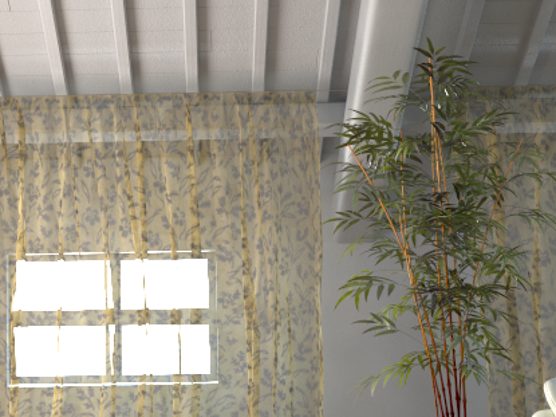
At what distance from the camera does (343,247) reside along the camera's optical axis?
8.46m

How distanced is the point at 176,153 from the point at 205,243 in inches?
46.4

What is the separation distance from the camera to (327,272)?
27.7 ft

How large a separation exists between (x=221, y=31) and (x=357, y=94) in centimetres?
96

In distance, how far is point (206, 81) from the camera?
25.5 ft

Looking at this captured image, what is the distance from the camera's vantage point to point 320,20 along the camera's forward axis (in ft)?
24.1

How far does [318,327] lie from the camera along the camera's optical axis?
13.4 metres

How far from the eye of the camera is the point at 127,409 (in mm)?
14648

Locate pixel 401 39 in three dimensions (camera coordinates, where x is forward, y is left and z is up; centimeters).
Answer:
(665, -68, 93)

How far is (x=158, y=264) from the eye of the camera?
1492cm

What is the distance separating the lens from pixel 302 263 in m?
14.2

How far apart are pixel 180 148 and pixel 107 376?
118 inches

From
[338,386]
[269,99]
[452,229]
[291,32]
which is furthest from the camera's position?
[269,99]

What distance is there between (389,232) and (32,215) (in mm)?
8206

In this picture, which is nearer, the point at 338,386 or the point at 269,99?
the point at 338,386

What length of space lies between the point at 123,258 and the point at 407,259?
8.42m

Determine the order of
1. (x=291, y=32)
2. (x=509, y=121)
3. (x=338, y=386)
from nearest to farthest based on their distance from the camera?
1. (x=291, y=32)
2. (x=338, y=386)
3. (x=509, y=121)

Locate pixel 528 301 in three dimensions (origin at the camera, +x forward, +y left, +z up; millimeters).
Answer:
(13123, -2711, -1008)

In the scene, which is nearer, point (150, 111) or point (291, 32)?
point (291, 32)

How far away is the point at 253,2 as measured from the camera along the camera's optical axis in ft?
23.5

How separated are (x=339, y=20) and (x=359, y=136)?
985mm

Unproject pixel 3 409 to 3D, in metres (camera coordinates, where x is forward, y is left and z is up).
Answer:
(15.29, 3.59, -2.63)
